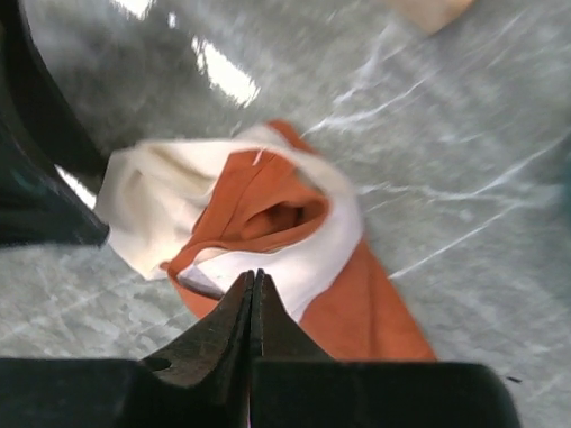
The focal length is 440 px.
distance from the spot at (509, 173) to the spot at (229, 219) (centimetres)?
18.3
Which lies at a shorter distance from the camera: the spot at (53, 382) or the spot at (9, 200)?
spot at (53, 382)
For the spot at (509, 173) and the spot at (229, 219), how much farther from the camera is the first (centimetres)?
7.0
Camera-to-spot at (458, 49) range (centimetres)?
27.0
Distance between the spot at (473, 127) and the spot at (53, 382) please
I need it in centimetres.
28.6
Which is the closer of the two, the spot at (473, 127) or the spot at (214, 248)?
spot at (214, 248)
